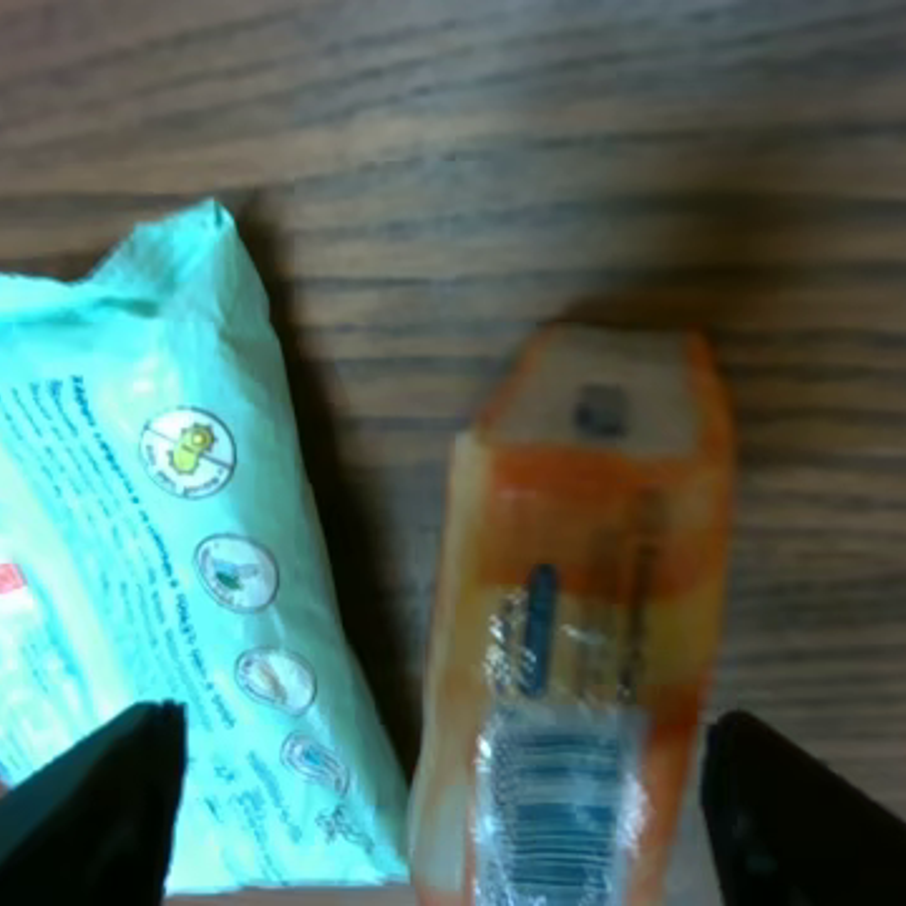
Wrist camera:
If a pointer moved straight across the picture from left to right, would it pass the small orange packet at x=575, y=630 before the teal foil packet at x=44, y=419? Answer: No.
In the camera view, which side of the teal foil packet at x=44, y=419, left or right, faces away from the gripper? Answer: Left.
Reading the image line by line, starting at the top like a page of text, which of the teal foil packet at x=44, y=419 or the small orange packet at x=575, y=630 comes earlier? Answer: The teal foil packet.
